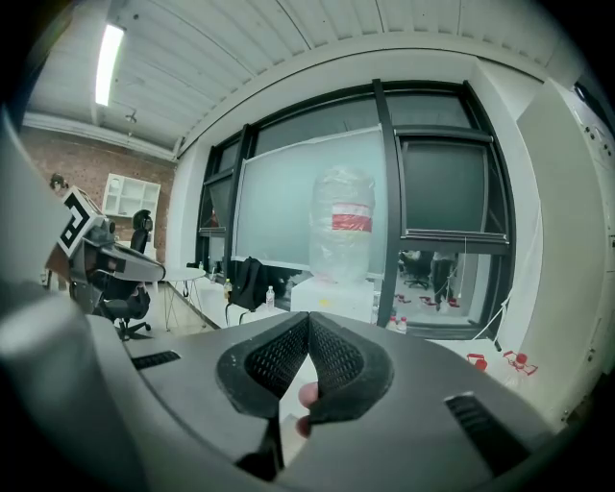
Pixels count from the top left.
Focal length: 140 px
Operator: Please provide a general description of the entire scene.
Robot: The photo shows an indoor room with a white ribbed ceiling, a bright strip light and large dark-framed windows. A large plastic-wrapped water bottle with a red and white label stands in front of the windows, while a brick wall, a white shelf unit and a dark chair appear on the left. The dark textured jaws of a gripper occupy the foreground.
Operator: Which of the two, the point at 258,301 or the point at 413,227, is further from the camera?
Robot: the point at 258,301
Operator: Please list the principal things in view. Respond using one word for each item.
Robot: Gripper, bottles, windows, shelf, chair, light, backpack
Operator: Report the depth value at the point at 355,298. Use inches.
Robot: Depth: 17.4 in.
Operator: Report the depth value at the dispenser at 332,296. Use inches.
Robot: The depth is 18.5 in.
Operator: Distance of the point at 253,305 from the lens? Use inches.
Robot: 46.0 in or so.
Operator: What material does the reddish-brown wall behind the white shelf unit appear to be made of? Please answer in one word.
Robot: Brick
